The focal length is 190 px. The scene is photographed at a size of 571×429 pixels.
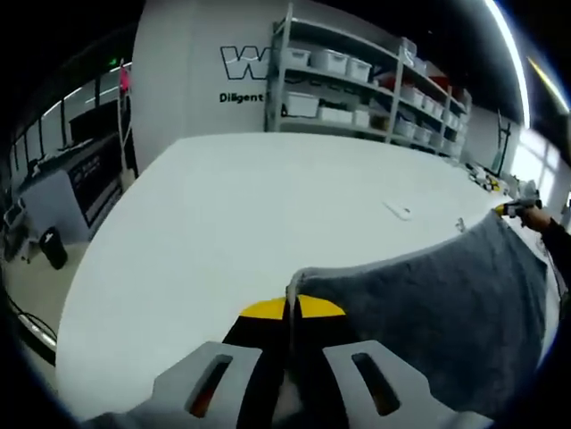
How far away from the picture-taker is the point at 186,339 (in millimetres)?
96

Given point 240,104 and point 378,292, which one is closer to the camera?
point 378,292

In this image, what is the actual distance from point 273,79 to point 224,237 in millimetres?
2308

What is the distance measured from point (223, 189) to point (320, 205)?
0.147 metres

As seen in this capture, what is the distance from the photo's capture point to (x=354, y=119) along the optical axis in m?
2.163

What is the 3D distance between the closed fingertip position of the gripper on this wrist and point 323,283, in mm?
32

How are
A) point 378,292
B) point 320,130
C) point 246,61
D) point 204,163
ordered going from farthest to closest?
point 320,130 > point 246,61 > point 204,163 > point 378,292

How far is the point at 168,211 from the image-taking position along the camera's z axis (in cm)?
21.7

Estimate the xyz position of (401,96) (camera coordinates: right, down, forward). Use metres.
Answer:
(1.714, -1.778, 2.096)

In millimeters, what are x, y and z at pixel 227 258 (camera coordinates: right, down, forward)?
(-56, 42, 167)

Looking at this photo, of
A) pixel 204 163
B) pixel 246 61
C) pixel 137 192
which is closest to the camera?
pixel 137 192

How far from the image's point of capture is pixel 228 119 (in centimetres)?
202.9

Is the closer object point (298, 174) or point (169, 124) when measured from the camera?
point (298, 174)

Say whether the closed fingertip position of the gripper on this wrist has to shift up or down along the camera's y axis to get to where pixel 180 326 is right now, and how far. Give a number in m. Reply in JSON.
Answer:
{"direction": "down", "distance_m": 0.032}

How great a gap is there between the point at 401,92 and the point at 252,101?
2226 mm

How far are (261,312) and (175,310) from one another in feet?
0.260

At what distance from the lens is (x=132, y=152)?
1.587m

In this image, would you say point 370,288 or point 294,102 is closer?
point 370,288

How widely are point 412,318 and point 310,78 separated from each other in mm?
2643

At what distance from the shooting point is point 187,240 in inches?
7.01

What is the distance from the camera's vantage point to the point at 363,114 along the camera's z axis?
2145mm

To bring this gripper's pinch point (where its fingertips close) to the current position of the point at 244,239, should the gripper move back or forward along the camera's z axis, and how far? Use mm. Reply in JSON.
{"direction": "forward", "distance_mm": 66}

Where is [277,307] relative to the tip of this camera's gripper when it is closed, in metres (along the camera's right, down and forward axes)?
(-0.003, 0.001, -0.028)

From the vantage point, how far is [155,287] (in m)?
0.125

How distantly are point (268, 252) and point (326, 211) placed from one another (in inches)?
4.29

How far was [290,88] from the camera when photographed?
202.0 cm

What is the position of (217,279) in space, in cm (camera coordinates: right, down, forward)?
(-6.0, 5.5, 14.5)
